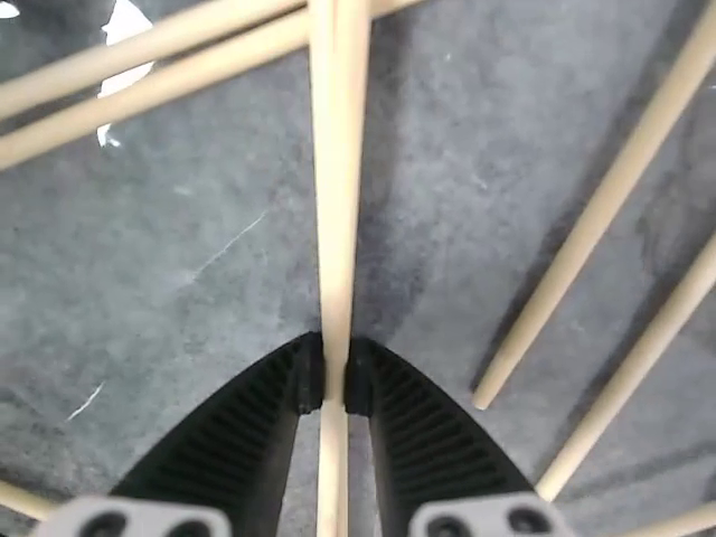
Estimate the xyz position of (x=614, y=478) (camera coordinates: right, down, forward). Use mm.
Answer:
(71, 60, 145)

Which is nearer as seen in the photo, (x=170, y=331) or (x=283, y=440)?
(x=283, y=440)

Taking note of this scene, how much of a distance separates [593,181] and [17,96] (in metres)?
0.121

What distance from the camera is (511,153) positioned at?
0.107 m

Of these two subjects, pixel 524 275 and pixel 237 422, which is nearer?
pixel 237 422

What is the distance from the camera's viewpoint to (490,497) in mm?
78

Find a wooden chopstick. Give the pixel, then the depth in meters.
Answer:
[338, 168], 0.102 meters

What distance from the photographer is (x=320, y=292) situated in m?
0.117

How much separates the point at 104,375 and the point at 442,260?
91 mm

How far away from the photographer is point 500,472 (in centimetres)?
8.4

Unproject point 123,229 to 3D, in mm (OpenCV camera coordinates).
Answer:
(-55, -9, 114)

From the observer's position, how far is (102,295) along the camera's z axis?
0.121 m

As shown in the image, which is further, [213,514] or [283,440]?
[283,440]

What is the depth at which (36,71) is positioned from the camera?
0.100 m

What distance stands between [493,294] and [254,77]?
72 millimetres

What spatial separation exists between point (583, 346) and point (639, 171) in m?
0.045

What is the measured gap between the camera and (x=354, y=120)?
0.099 meters

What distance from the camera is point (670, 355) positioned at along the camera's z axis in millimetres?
128
